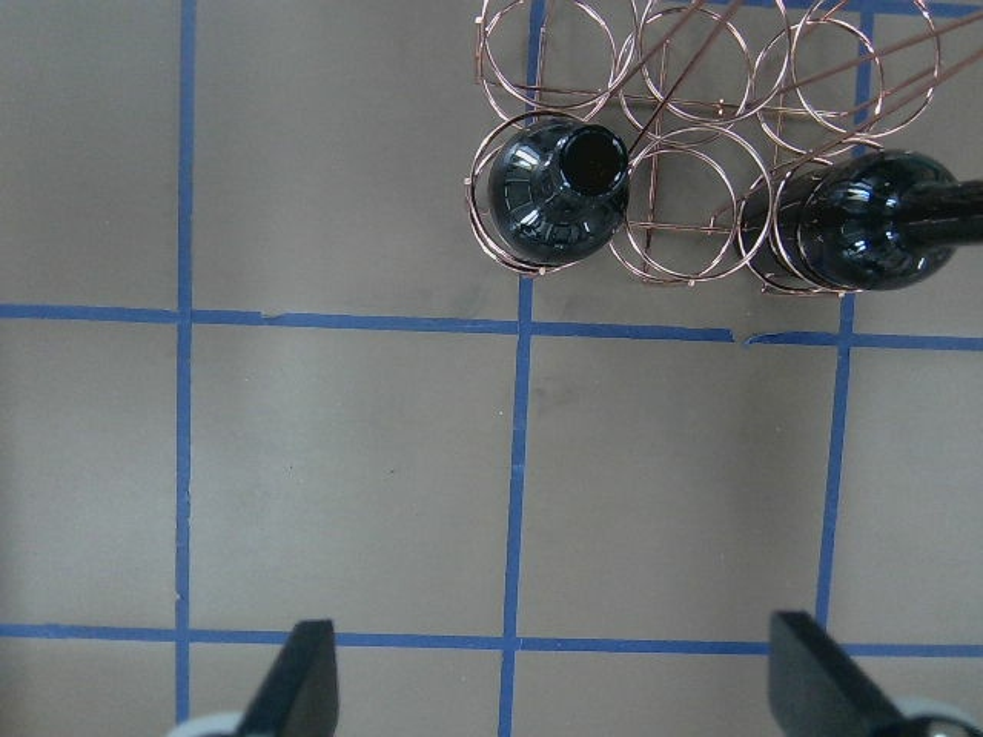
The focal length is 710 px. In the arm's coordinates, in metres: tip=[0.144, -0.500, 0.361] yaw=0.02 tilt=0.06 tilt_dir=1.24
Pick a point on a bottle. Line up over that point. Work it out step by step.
Bottle: pixel (558, 180)
Spot straight below the gripper: (503, 429)
Error right in the picture ≈ 0.015 m
Error up in the picture ≈ 0.125 m
Picture right, in the arm's axes = (cos(yaw), sin(yaw)) = (cos(0.02), sin(0.02)) = (1.000, 0.020)
Picture up, in the arm's axes = (-sin(yaw), cos(yaw)) = (-0.020, 1.000)
Move = error right * picture right + error up * picture up = 0.015 * (1.000, 0.020) + 0.125 * (-0.020, 1.000) = (0.012, 0.125) m
Goal = tip + move = (0.144, -0.500) + (0.012, 0.125) = (0.156, -0.375) m
Length of the move = sqrt(0.012^2 + 0.125^2) = 0.126 m
Lined up to begin with (within 0.02 m)? 0.126 >= 0.02, so no
